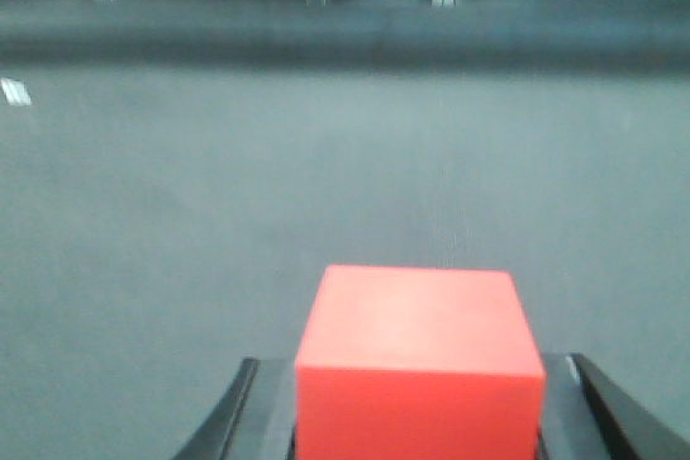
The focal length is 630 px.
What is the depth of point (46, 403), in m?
0.387
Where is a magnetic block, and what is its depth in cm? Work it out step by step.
Position in the image: (418, 382)
Opposite edges: (296, 408), (541, 408)
Size in the image = 541 - 296 = 245 px
Physical size: about 3.4 cm
Distance from the camera = focal length * physical size / size in the image = 630 * 3.4 / 245 = 8.7 cm
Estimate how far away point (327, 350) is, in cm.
8.6
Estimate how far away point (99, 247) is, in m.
0.533
